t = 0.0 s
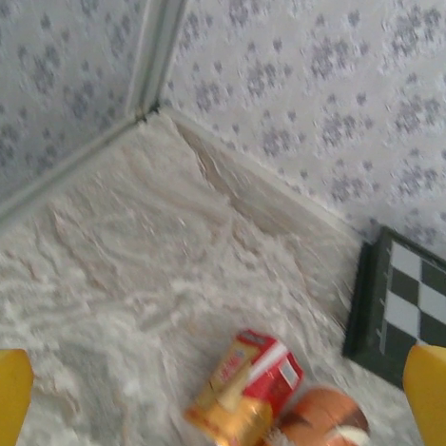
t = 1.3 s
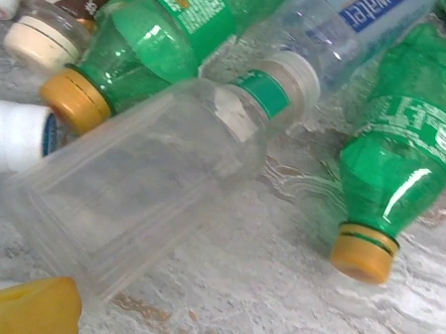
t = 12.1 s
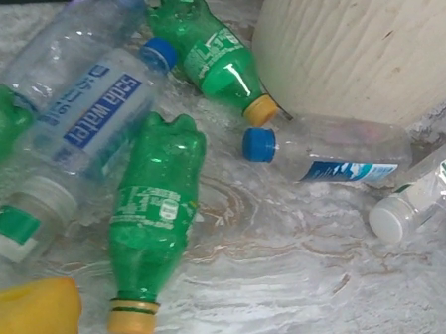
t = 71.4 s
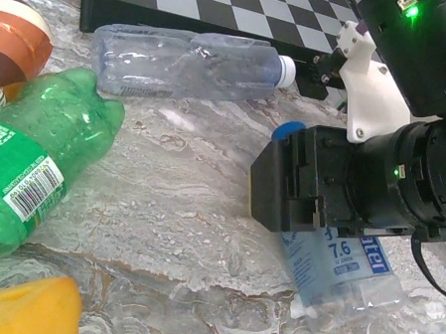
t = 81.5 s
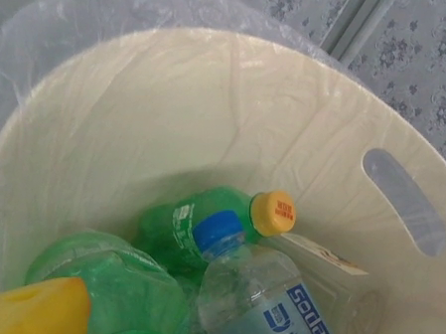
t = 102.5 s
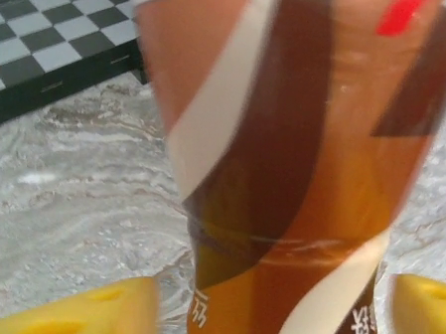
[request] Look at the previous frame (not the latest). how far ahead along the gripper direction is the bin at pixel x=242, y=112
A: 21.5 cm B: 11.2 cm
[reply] A
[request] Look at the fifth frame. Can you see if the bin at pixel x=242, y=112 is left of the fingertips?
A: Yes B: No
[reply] A
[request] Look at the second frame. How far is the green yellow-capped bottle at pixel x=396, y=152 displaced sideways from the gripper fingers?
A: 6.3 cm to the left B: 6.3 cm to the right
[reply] B
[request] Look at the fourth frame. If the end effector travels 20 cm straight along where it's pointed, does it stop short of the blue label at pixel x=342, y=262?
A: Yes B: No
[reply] B
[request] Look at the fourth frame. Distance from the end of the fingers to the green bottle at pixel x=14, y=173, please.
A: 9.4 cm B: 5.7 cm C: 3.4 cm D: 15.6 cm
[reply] D
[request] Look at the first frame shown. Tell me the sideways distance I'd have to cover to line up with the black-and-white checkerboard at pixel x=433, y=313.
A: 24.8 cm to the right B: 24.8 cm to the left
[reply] A
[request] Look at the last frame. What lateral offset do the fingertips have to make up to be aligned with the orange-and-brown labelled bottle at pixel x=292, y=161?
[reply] 0.3 cm to the right
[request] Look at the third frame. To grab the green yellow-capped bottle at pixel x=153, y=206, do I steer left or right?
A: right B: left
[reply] B
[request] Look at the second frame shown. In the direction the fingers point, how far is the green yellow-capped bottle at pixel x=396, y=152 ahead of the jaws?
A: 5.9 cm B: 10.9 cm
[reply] B
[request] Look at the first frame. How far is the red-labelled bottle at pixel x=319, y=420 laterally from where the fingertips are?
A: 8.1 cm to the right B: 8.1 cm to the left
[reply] A
